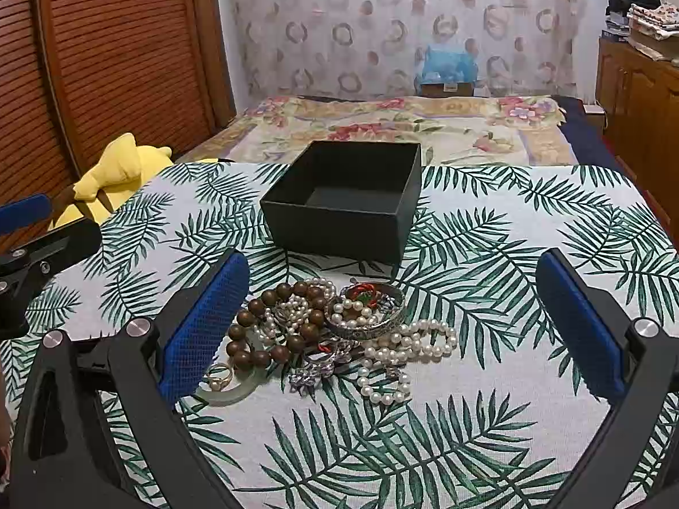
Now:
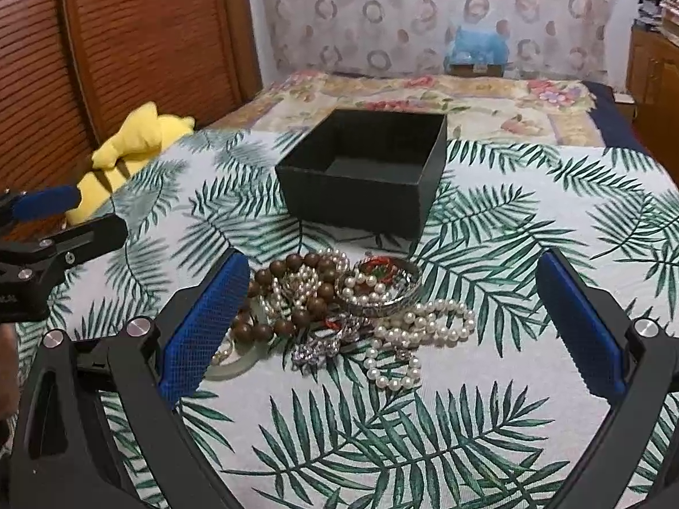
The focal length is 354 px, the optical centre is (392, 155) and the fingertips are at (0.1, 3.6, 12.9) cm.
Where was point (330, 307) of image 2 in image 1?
[322, 332]
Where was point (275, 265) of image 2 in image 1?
[267, 296]
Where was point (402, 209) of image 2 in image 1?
[382, 237]
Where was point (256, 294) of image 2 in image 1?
[251, 323]
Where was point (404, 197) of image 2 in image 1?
[384, 225]
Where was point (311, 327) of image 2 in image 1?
[306, 352]
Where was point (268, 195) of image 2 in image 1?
[253, 227]
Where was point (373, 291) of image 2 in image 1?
[361, 316]
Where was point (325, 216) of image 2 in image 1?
[309, 246]
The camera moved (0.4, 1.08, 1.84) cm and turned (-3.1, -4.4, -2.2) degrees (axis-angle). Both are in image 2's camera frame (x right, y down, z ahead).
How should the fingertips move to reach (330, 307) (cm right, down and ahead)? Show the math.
In image 1: (322, 332)
Lens distortion: too large to triangulate
Depth ≈ 22.5 cm
Right of the camera ≈ -4.3 cm
Down from the camera ≈ 10.5 cm
Offset = (right, down, depth) − fingertips = (-4.3, 10.5, 22.5) − (0.1, 3.6, 12.9) = (-4.4, 6.9, 9.6) cm
If I closed now, would that point be between the fingertips? no
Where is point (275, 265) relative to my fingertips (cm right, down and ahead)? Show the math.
In image 1: (267, 296)
Lens distortion: too large to triangulate
Depth ≈ 24.6 cm
Right of the camera ≈ -8.8 cm
Down from the camera ≈ 8.3 cm
Offset = (right, down, depth) − fingertips = (-8.8, 8.3, 24.6) − (0.1, 3.6, 12.9) = (-8.9, 4.7, 11.7) cm
If I closed now, would that point be between the fingertips? no
